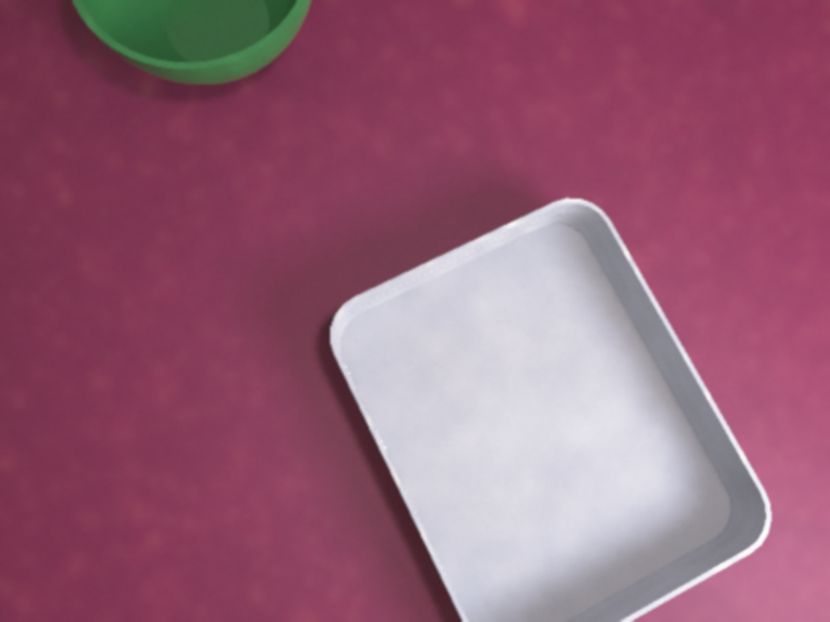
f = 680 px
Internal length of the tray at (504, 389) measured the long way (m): 0.225
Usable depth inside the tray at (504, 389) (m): 0.042
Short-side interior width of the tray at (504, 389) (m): 0.181
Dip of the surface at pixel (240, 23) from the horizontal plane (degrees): 0
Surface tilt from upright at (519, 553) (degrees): 90
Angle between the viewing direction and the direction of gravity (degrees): 11
